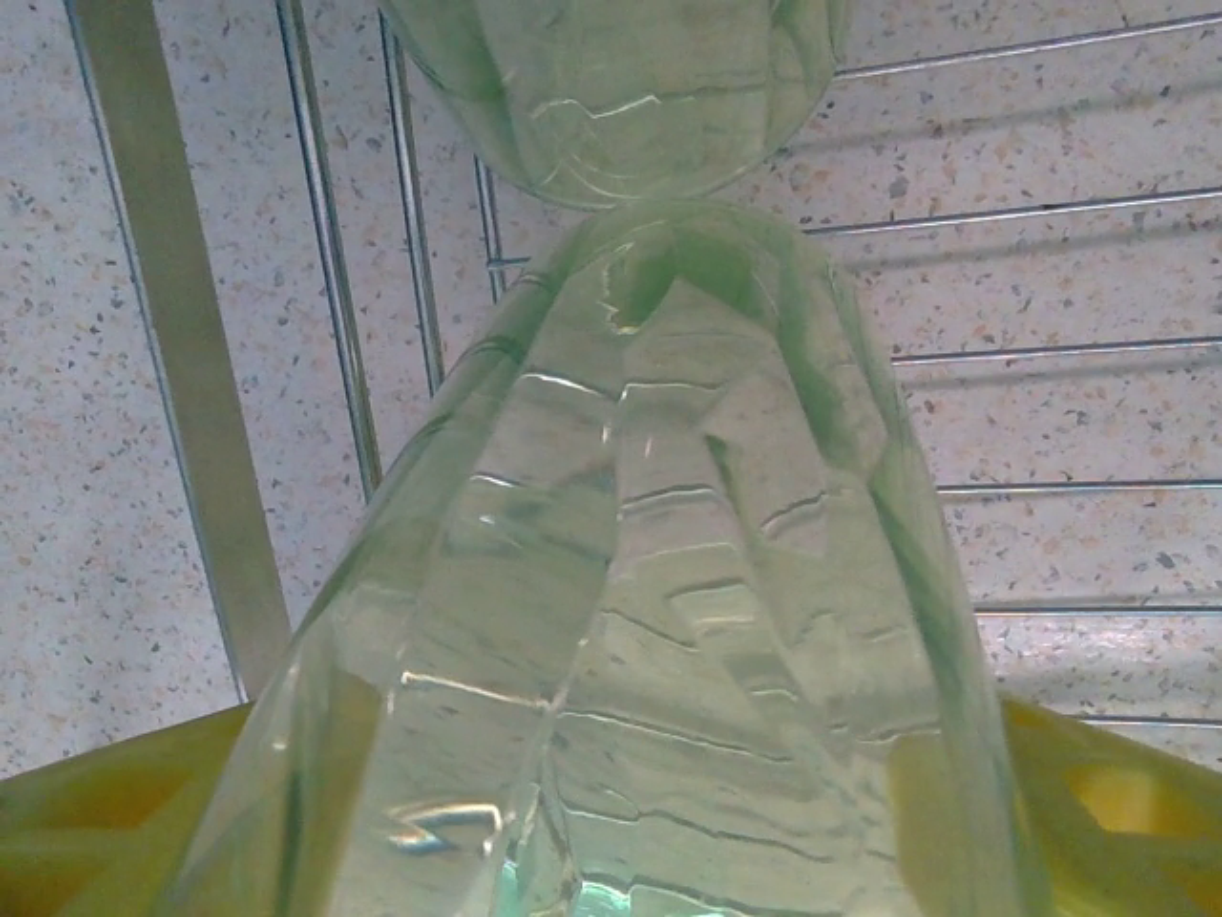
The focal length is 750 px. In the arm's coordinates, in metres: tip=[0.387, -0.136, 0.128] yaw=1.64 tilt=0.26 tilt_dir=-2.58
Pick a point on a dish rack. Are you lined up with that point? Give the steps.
Dish rack: at (990, 377)
Where the gripper would land: (676, 480)
Gap right in the picture ≈ 0.078 m
Gap up in the picture ≈ 0.030 m
Picture right, in the arm's axes = (cos(yaw), sin(yaw)) = (cos(1.64), sin(1.64)) = (-0.069, 0.998)
Picture up, in the arm's axes = (-sin(yaw), cos(yaw)) = (-0.998, -0.069)
Move = gap right × picture right + gap up × picture up = 0.078 × (-0.069, 0.998) + 0.030 × (-0.998, -0.069) = (-0.035, 0.076) m
Goal = tip + move = (0.387, -0.136) + (-0.035, 0.076) = (0.352, -0.060) m
Distance to move = √((-0.035)² + 0.076²) = 0.084 m
Lined up (within 0.02 m)? 0.084 ≥ 0.02, so no
